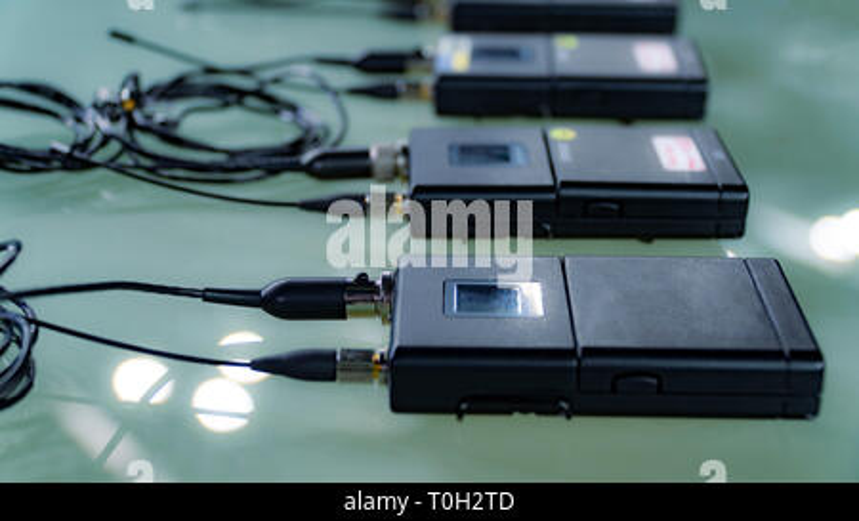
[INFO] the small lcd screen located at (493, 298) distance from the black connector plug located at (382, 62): 17.0 cm
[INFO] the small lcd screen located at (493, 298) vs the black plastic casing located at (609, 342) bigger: the black plastic casing
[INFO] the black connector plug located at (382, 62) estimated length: 3.7 cm
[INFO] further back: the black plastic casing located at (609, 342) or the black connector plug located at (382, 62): the black connector plug
